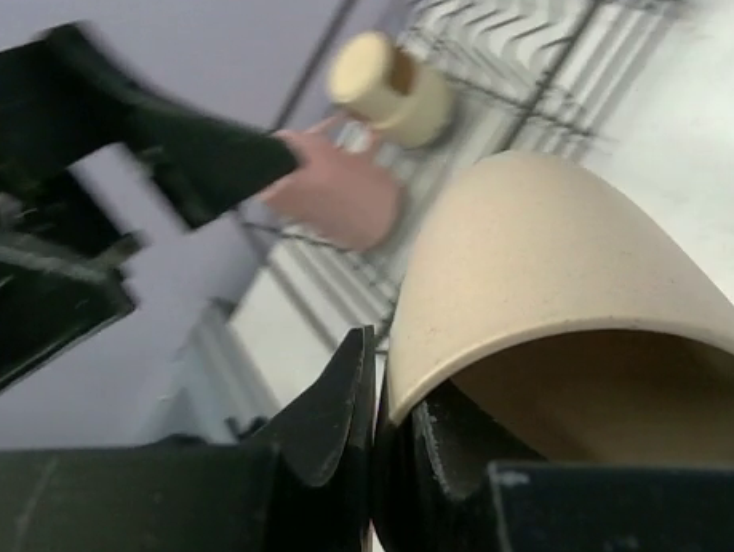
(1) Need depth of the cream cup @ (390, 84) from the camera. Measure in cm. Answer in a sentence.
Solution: Its depth is about 48.8 centimeters.
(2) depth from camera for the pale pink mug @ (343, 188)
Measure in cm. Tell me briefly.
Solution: Depth: 50.3 centimeters.
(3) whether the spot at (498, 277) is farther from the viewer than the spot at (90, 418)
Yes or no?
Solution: no
